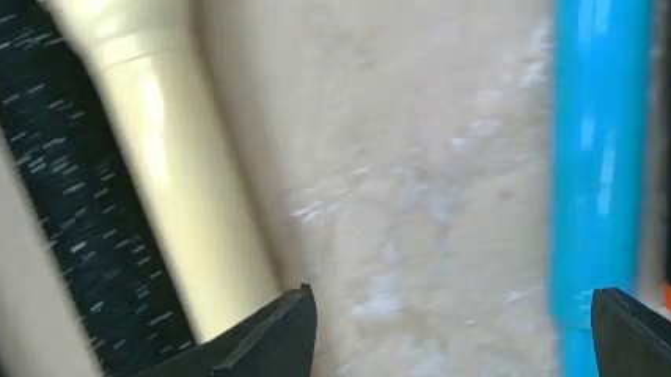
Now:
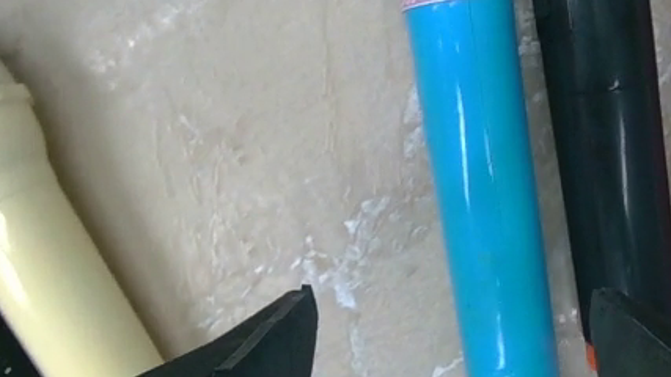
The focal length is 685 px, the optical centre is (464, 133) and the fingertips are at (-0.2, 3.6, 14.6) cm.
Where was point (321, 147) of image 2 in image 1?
[442, 65]
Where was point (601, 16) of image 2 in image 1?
out of view
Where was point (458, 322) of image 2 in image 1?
[543, 251]
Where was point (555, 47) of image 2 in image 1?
out of view
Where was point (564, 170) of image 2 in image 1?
out of view
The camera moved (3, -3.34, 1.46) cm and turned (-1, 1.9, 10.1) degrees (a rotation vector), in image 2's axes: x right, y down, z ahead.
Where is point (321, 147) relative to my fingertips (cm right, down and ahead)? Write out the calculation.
In image 1: (442, 65)
Lens distortion: small
Without the rotation = (442, 65) rotated by (1, -1.9, -10.1) degrees = (407, 60)
Parallax in y = 60 − 147 = -87 px
Pixels from centre = 60 − 133 = -73 px
Depth = (focal length × move down − pixels from centre × move ahead) / parallax = (685 × (-3.34) − (-73) × 1.46) / (-87) = (-2287.9 − (-106.58)) / (-87) = -2181.32 / (-87) = 25.1 cm
Right of the camera = (x − centre x) × depth / focal length = (321 − 464) × 25.1 / 685 = -5.2 cm
Down from the camera = (y − centre y) × depth / focal length = (147 − 133) × 25.1 / 685 = 0.5 cm
Offset = (right, down, depth) − fingertips = (-5.2, 0.5, 25.1) − (-0.2, 3.6, 14.6) = (-5.0, -3.1, 10.5) cm
Between the fingers? no
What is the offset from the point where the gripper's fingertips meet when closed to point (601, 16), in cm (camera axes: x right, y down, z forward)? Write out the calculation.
In image 1: out of view, so can't triangulate
Estimated depth ≈ 20.2 cm
Right of the camera = (x − centre x) × depth / focal length = (601 − 464) × 20.2 / 685 = 4.0 cm
Down from the camera = (y − centre y) × depth / focal length = (16 − 133) × 20.2 / 685 = -3.5 cm
Offset = (right, down, depth) − fingertips = (4.0, -3.5, 20.2) − (-0.2, 3.6, 14.6) = (4.2, -7.1, 5.6) cm
Between the fingers? no
